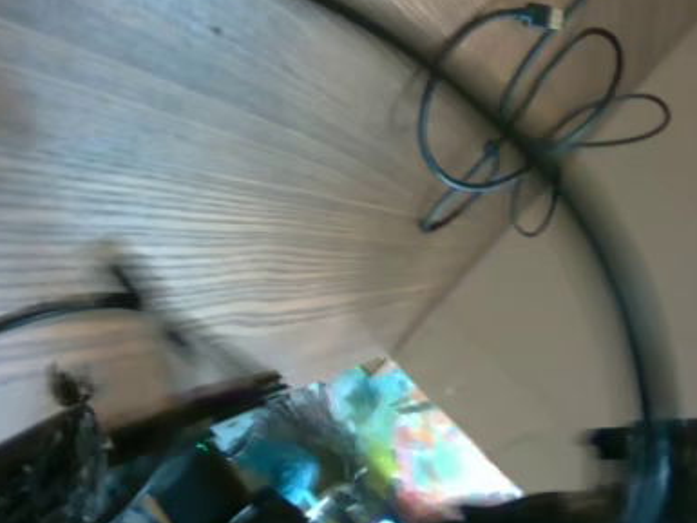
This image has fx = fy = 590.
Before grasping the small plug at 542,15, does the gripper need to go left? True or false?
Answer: False
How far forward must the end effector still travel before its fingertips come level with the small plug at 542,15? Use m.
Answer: 0.347 meters
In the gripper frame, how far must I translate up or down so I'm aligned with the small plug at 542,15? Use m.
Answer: Up: 0.031 meters
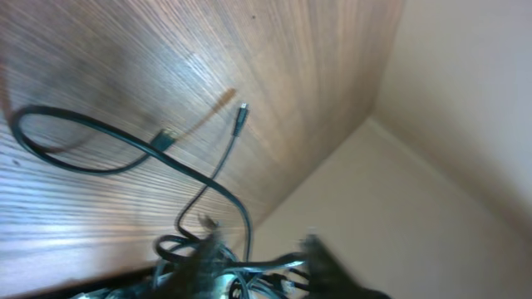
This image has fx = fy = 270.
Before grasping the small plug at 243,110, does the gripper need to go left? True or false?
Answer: True
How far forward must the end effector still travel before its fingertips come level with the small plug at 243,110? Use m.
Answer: 0.297 meters
